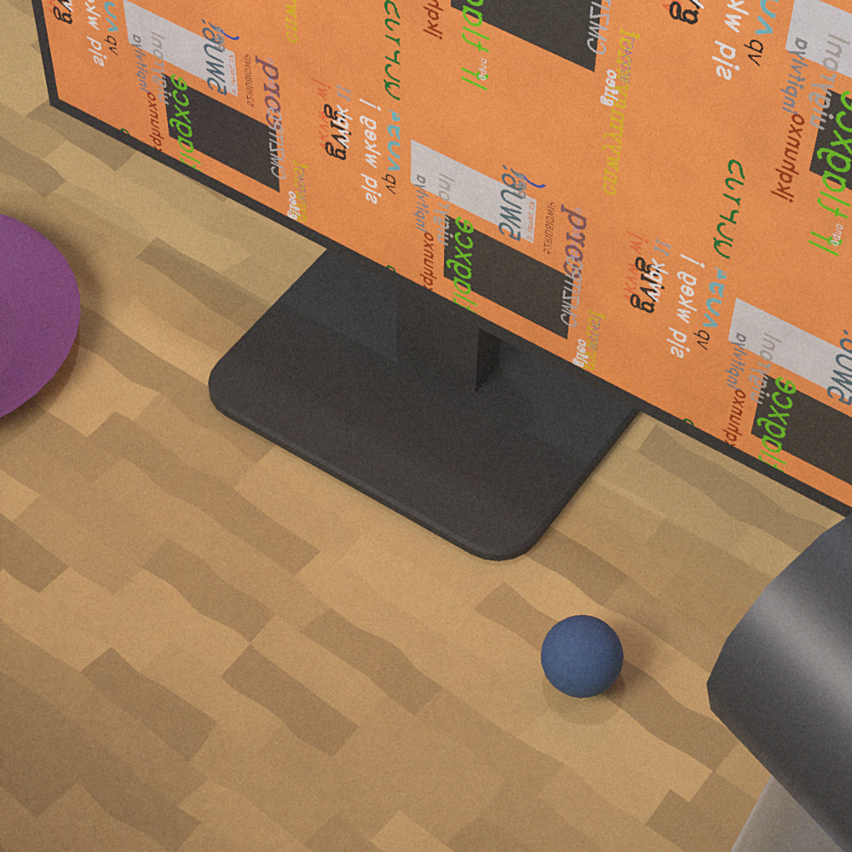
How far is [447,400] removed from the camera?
118.9 centimetres

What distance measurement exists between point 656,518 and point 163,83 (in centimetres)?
36.5

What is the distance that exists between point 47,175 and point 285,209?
22.3 centimetres

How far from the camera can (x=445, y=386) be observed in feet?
3.924

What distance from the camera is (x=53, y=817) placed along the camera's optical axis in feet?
3.398

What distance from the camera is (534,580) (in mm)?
1126

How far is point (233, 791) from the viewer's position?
3.431ft

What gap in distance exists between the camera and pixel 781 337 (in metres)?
0.989

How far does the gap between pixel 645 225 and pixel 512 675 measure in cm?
25.4

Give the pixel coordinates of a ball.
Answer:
(582,656)

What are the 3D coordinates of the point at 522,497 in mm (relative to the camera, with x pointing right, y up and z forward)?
(54, -40, 1148)

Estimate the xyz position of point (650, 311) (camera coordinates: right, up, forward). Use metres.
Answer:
(0.112, 0.057, 1.033)

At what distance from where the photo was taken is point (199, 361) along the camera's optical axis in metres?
1.218

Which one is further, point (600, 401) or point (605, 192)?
point (600, 401)

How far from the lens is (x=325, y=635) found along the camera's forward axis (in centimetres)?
110.3

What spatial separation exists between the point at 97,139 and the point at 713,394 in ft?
1.590

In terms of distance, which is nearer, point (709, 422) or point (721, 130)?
point (721, 130)

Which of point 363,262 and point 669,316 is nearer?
point 669,316
